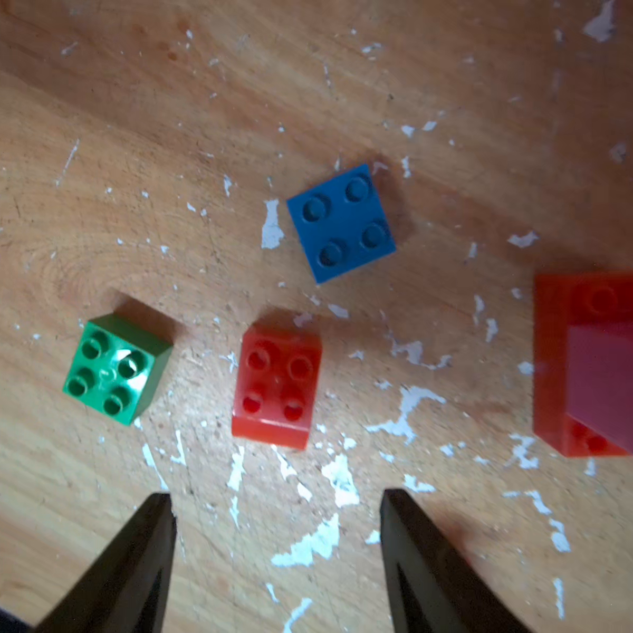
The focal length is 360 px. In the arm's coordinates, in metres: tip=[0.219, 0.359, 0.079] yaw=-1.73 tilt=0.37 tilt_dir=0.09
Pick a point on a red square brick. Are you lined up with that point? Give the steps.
Red square brick: pixel (278, 383)
Where the gripper would land: (291, 429)
Offset right in the picture ≈ -0.005 m
Offset up in the picture ≈ 0.018 m
Picture right, in the arm's axes = (cos(yaw), sin(yaw)) = (cos(-1.73), sin(-1.73)) = (-0.159, -0.987)
Picture up, in the arm's axes = (-sin(yaw), cos(yaw)) = (0.987, -0.159)
Move = offset right × picture right + offset up × picture up = -0.005 × (-0.159, -0.987) + 0.018 × (0.987, -0.159) = (0.019, 0.002) m
Goal = tip + move = (0.219, 0.359) + (0.019, 0.002) = (0.238, 0.361) m
Length of the move = √(0.019² + 0.002²) = 0.019 m
Lined up (within 0.02 m)? 0.019 < 0.02, so yes
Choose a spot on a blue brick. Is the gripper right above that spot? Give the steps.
Blue brick: pixel (342, 222)
Where the gripper would land: (291, 429)
Offset right in the picture ≈ 0.018 m
Offset up in the picture ≈ 0.076 m
Picture right, in the arm's axes = (cos(yaw), sin(yaw)) = (cos(-1.73), sin(-1.73)) = (-0.159, -0.987)
Picture up, in the arm's axes = (-sin(yaw), cos(yaw)) = (0.987, -0.159)
Move = offset right × picture right + offset up × picture up = 0.018 × (-0.159, -0.987) + 0.076 × (0.987, -0.159) = (0.072, -0.030) m
Goal = tip + move = (0.219, 0.359) + (0.072, -0.030) = (0.291, 0.329) m
Length of the move = √(0.072² + (-0.030)²) = 0.078 m
Lined up (within 0.02 m)? 0.078 ≥ 0.02, so no
